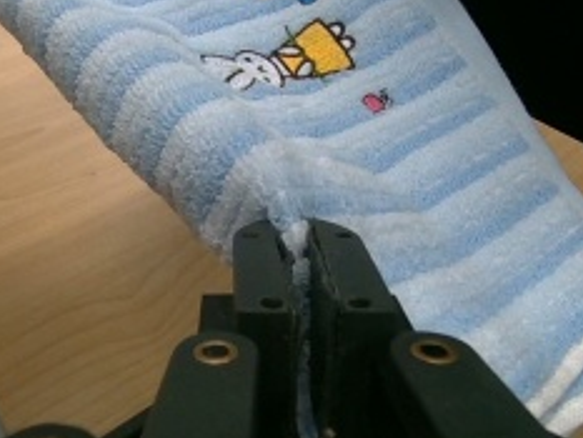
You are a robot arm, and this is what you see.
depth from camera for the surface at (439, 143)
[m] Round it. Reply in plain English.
0.19 metres.
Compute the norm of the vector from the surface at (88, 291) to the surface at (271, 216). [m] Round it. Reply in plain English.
Straight line: 0.19 metres.
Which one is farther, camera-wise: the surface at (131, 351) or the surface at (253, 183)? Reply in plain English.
Probably the surface at (131, 351).
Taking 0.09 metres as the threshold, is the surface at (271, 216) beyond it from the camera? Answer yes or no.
yes
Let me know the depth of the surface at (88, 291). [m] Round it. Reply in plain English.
I'd say 0.27 metres.
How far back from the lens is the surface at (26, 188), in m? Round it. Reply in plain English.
Somewhere near 0.32 metres.
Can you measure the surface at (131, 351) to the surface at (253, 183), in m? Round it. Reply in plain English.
Around 0.16 metres, point to point.
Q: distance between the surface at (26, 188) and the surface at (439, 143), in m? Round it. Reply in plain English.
0.25 metres
